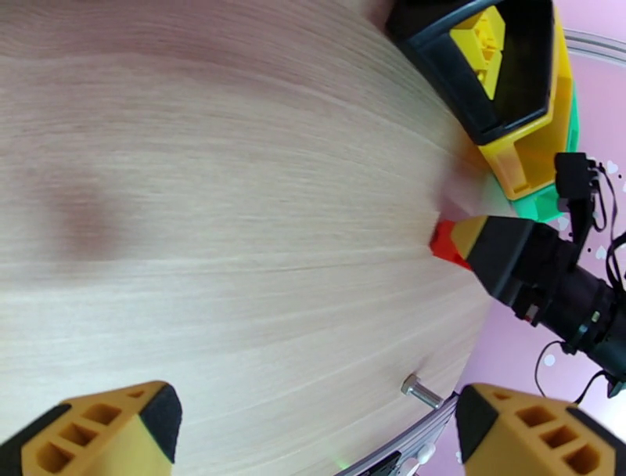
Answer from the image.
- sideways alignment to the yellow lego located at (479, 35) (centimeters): right by 11
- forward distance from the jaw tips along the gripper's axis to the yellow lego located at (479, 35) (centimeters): 14
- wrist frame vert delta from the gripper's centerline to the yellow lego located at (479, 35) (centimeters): up by 13
